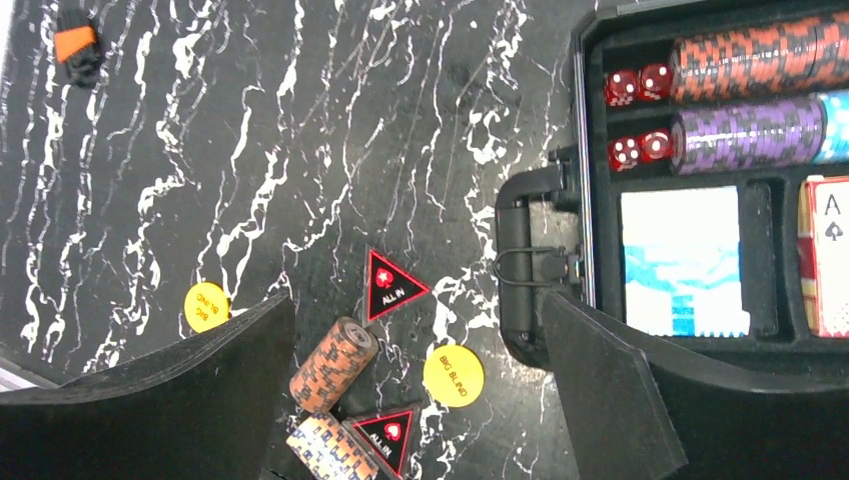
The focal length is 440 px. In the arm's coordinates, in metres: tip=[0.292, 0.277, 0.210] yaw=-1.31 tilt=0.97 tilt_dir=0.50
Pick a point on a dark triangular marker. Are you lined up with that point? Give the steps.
Dark triangular marker: pixel (393, 289)
Where the gripper would land if lowered vertically: (497, 282)
Offset right in the picture ≈ -0.083 m
Offset up in the picture ≈ -0.006 m
Picture right, in the arm's axes = (cos(yaw), sin(yaw)) = (cos(-1.31), sin(-1.31)) = (0.258, -0.966)
Picture up, in the arm's axes = (-sin(yaw), cos(yaw)) = (0.966, 0.258)
Move = offset right × picture right + offset up × picture up = -0.083 × (0.258, -0.966) + (-0.006) × (0.966, 0.258) = (-0.027, 0.079) m
New position = tip + move = (0.292, 0.277) + (-0.027, 0.079) = (0.265, 0.356) m
Distance to move = √((-0.027)² + 0.079²) = 0.083 m
Lined up (within 0.02 m)? 0.083 ≥ 0.02, so no
